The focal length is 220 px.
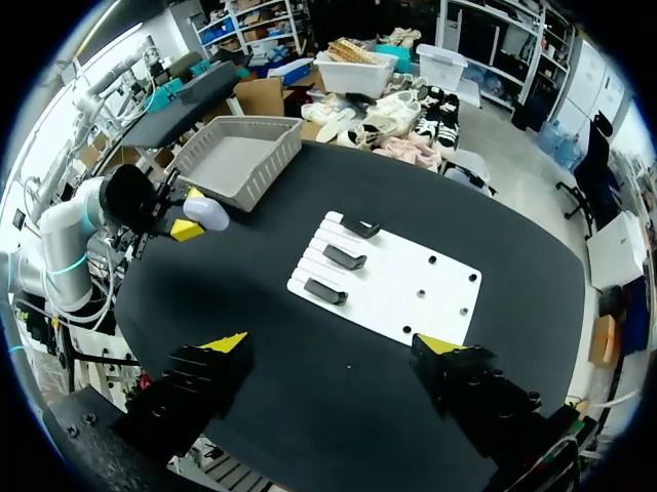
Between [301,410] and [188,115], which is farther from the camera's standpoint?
[188,115]

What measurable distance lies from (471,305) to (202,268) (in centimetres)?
50.8

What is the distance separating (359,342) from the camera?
30.8cm

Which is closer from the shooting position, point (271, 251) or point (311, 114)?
point (271, 251)

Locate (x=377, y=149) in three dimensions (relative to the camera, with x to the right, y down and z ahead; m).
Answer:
(0.159, -0.390, 0.699)

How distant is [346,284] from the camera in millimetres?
337

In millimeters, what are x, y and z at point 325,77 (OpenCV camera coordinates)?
(-40, -1016, 908)

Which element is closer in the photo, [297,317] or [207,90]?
[297,317]

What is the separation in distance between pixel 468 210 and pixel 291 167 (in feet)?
1.303

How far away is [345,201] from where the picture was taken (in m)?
0.405

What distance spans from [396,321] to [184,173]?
66.9cm

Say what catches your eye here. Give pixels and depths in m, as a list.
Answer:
- board (411, 297): 0.316 m
- grey basket (234, 154): 0.519 m
- held case (206, 212): 0.189 m

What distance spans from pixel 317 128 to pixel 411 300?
876mm

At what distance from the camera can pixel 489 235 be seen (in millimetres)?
343

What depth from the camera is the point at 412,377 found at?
0.277m

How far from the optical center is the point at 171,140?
31.73 inches

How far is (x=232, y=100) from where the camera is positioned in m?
1.027

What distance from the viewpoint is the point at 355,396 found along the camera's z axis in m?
0.278
